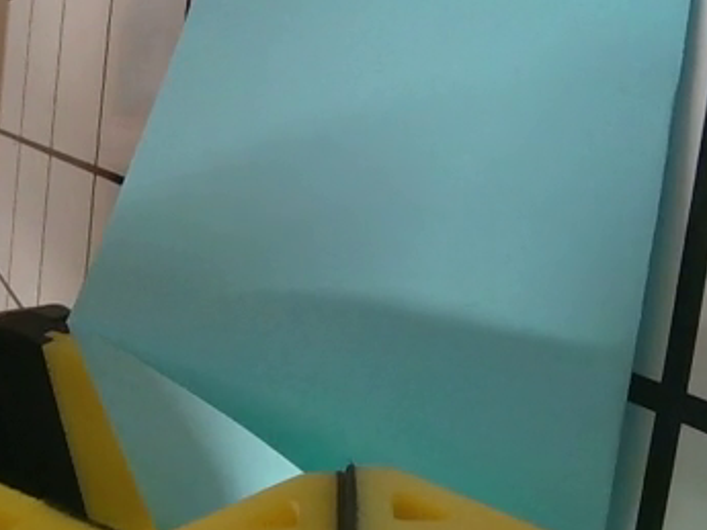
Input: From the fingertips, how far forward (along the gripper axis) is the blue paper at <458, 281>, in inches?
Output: Approximately 2.0 in
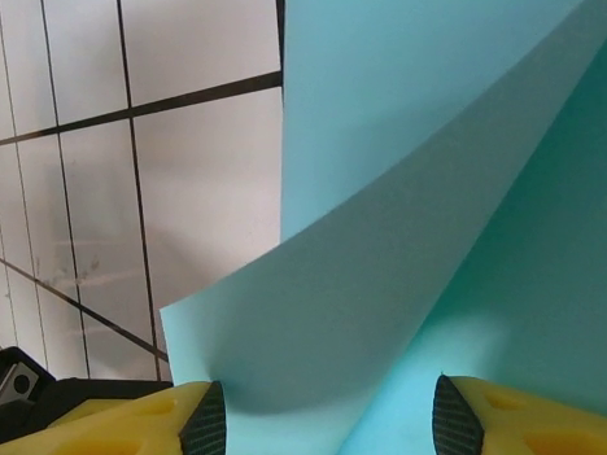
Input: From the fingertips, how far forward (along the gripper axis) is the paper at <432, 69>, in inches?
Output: Approximately 1.3 in
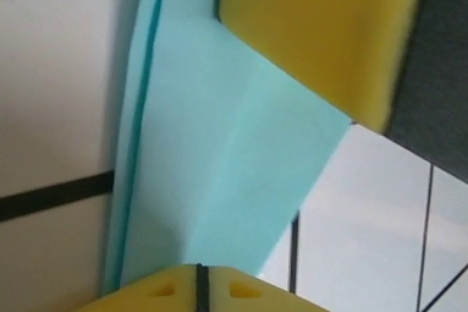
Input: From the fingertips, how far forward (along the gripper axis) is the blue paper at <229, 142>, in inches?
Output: Approximately 0.9 in
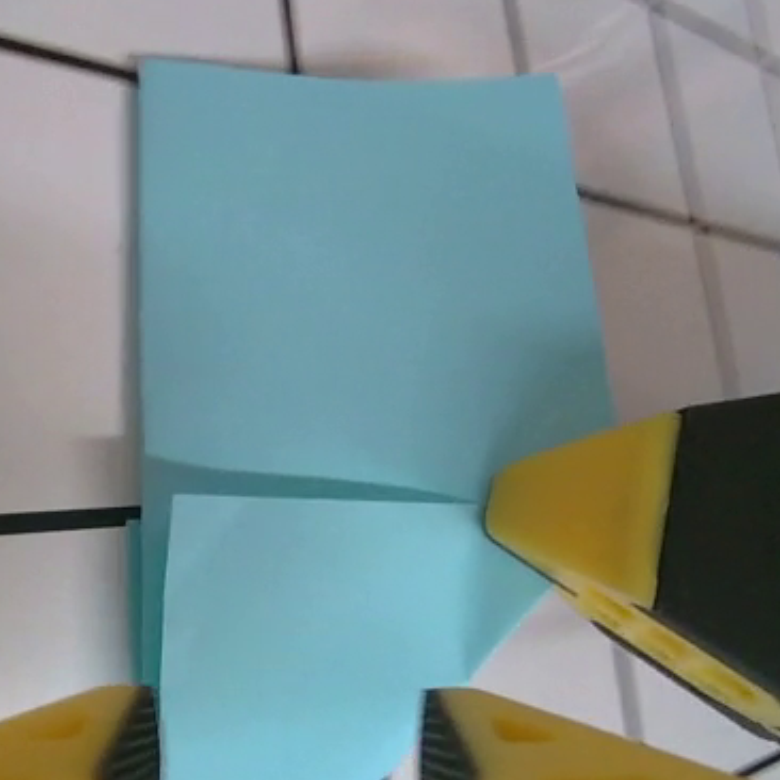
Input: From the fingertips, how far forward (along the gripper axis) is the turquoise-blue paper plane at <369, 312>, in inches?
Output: Approximately 4.9 in
